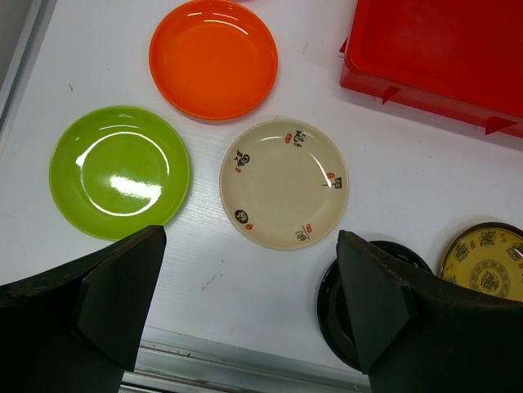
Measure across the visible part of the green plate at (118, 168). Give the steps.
Real span ≈ 14.8 cm
Opposite edges: (52, 194), (184, 148)
Apparent span = √((184 - 52)² + (194 - 148)²) = 140 px
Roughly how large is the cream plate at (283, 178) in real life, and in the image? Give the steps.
Real span ≈ 15.0 cm
Opposite edges: (284, 119), (284, 249)
Apparent span = 249 - 119 = 130 px
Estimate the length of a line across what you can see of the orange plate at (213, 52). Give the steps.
Real span ≈ 14.8 cm
Opposite edges: (149, 59), (277, 59)
Apparent span = 277 - 149 = 128 px
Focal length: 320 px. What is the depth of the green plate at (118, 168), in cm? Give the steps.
Distance = focal length × real span / apparent span = 320 × 14.8 / 140 = 33.8 cm
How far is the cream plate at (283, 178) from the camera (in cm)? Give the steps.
Distance = focal length × real span / apparent span = 320 × 15.0 / 130 = 36.9 cm
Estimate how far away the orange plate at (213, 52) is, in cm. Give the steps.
Distance = focal length × real span / apparent span = 320 × 14.8 / 128 = 37.0 cm
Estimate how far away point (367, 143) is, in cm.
40.0
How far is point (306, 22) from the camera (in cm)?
40.7
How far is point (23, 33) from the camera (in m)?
0.377
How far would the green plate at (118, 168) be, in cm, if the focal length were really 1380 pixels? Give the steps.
Distance = focal length × real span / apparent span = 1380 × 14.8 / 140 = 145.9 cm
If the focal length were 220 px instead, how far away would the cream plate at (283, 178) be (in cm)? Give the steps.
Distance = focal length × real span / apparent span = 220 × 15.0 / 130 = 25.4 cm
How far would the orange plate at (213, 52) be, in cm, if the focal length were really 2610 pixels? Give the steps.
Distance = focal length × real span / apparent span = 2610 × 14.8 / 128 = 301.8 cm
